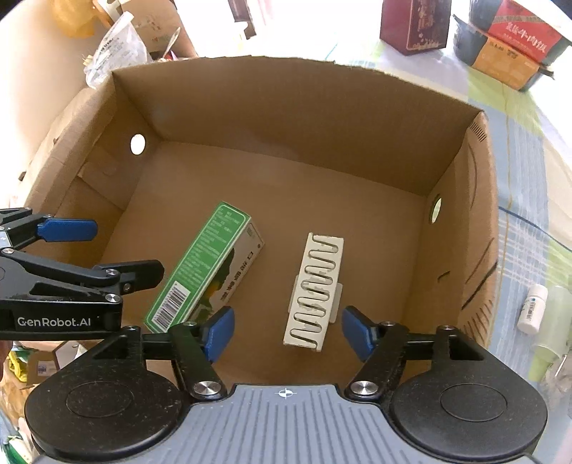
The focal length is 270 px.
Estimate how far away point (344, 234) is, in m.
0.241
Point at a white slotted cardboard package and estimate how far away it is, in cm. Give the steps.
Position in the image: (316, 289)
Endpoints: (306, 347), (326, 236)
Size in pixels = √((326 - 306)² + (347 - 236)²) = 113 px
Real size ≈ 8.1 cm
Distance = focal length × real size / size in pixels = 270 × 8.1 / 113 = 19.4 cm
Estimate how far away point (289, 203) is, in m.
0.256
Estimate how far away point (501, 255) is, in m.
0.214
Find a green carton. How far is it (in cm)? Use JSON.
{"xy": [203, 264], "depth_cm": 18.9}
